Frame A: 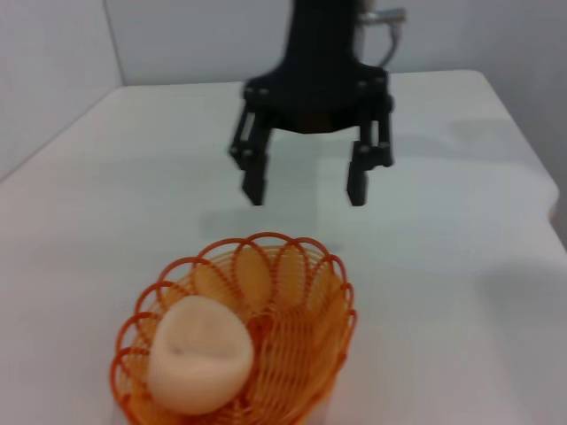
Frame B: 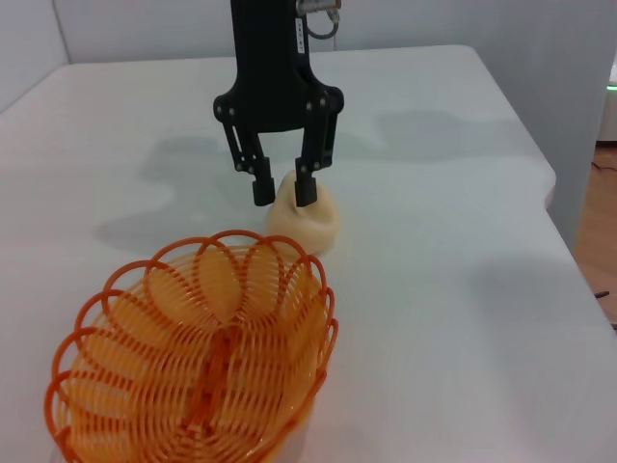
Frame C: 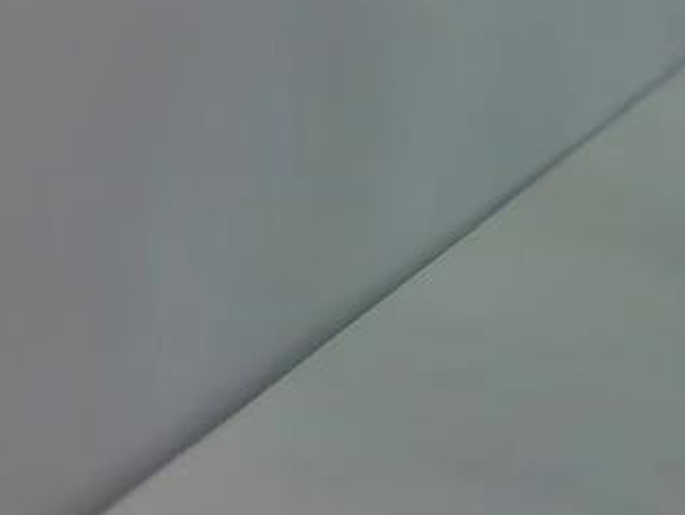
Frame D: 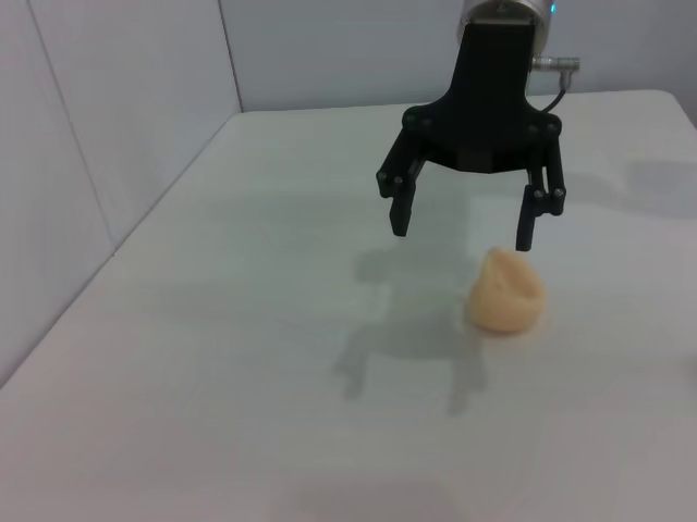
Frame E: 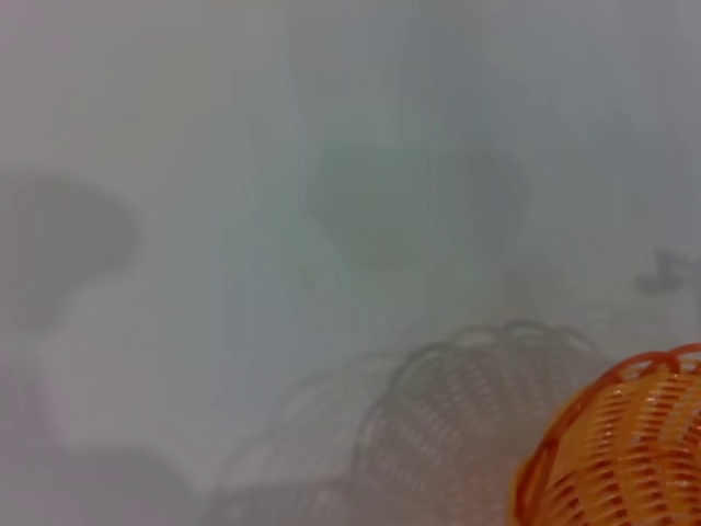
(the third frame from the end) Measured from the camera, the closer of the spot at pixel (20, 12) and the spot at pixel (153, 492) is the spot at pixel (20, 12).
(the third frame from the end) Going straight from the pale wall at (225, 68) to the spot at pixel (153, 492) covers 15.4 cm.
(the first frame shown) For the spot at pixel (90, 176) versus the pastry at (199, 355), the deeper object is the spot at pixel (90, 176).
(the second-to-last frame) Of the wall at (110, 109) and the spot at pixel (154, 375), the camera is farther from the wall at (110, 109).
